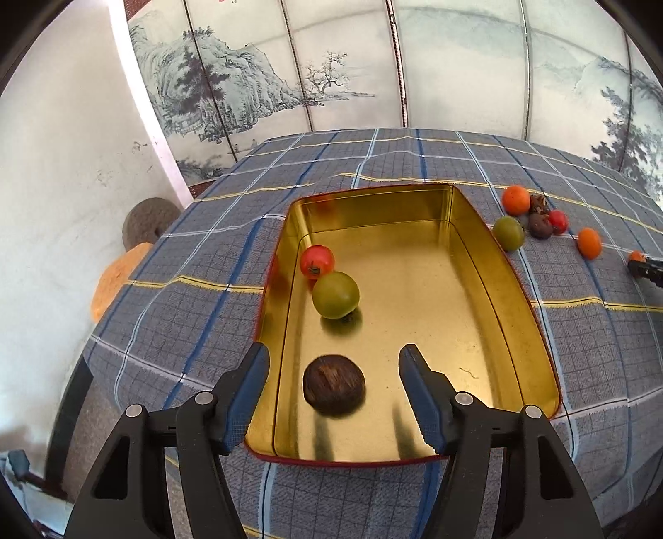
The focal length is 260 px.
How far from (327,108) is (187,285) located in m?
1.021

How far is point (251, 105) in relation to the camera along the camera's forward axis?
100.4 centimetres

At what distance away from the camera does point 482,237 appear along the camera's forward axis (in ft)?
0.617

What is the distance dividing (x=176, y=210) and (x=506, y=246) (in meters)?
1.724

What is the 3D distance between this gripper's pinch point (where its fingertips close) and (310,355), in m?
0.062

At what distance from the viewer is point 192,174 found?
4.562 feet

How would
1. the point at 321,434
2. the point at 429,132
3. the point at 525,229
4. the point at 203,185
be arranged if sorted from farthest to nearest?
the point at 203,185 > the point at 429,132 > the point at 525,229 > the point at 321,434

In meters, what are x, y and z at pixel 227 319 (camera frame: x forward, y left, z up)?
(0.225, 0.100, -0.037)

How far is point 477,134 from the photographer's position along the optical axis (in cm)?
48.4

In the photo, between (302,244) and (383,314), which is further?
(302,244)

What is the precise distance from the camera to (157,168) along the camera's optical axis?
1271 millimetres

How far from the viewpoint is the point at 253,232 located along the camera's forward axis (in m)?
0.293

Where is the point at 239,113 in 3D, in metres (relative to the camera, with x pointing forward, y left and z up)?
(1.042, 0.478, 0.860)

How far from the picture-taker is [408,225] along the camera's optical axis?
0.873 feet

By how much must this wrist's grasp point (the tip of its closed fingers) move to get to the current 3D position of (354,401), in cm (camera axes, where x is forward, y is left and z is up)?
(1.2, -1.4, -3.9)

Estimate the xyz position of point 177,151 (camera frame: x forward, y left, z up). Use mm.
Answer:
(1254, 995, 829)

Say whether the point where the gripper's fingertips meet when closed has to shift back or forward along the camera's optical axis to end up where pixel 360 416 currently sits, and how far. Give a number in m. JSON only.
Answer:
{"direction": "forward", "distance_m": 0.020}

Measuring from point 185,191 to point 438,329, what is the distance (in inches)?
72.08

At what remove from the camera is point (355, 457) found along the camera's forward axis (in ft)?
0.433

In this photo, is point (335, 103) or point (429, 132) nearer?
point (429, 132)

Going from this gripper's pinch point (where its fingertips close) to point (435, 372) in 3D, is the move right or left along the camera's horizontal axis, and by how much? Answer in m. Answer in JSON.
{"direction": "right", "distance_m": 0.040}

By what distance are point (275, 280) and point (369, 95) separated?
0.944 metres

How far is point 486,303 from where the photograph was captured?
0.186 meters

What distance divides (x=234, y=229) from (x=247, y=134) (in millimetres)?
1117

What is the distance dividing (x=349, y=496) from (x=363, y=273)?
0.601 feet

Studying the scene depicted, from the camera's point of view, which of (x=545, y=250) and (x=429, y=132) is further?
(x=429, y=132)

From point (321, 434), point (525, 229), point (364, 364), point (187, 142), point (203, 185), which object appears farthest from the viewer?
point (203, 185)
